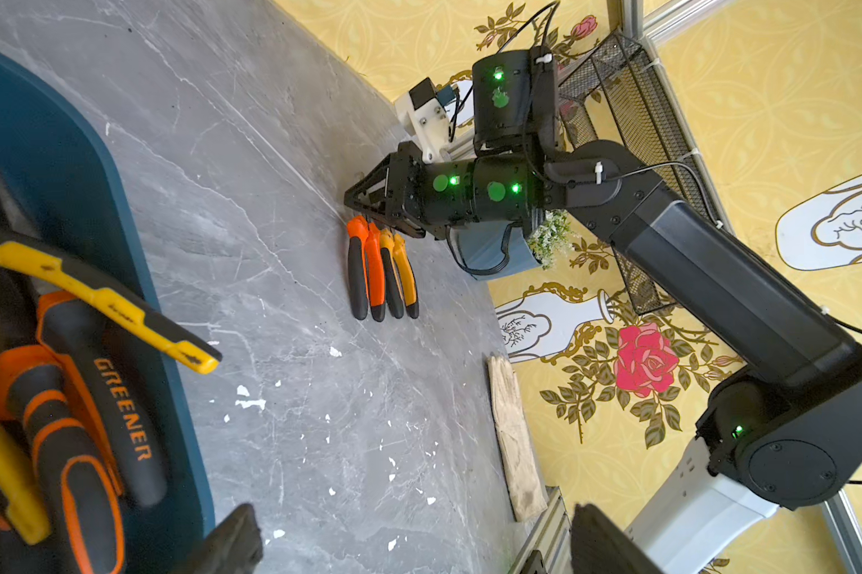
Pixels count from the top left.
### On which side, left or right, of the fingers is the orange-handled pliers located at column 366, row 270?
left

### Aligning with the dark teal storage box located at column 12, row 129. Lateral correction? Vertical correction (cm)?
18.3 left, then 7.9 up

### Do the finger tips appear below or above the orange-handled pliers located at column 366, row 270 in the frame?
below

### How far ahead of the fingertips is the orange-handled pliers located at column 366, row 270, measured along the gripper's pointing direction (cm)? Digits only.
32.8

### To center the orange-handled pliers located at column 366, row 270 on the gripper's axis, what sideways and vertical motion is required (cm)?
4.8 left, then 6.4 down

